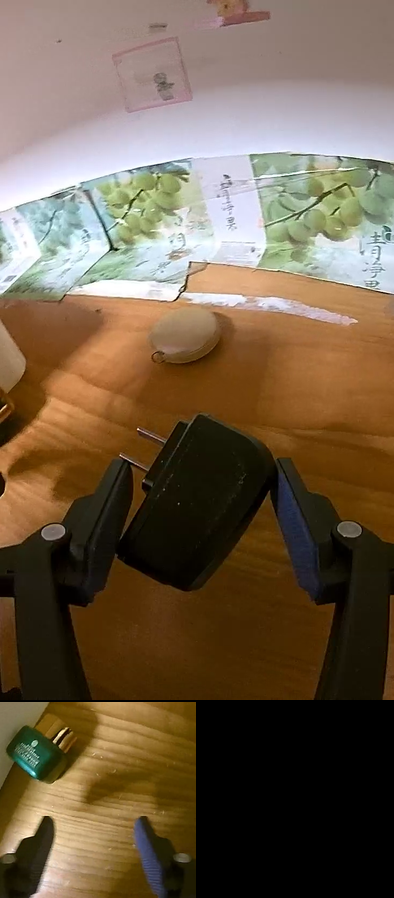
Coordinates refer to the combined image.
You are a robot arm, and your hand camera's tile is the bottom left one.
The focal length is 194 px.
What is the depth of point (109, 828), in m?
0.151
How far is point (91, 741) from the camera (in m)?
0.161
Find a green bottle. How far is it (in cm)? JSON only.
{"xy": [38, 757], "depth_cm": 13.0}
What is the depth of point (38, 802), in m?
0.156
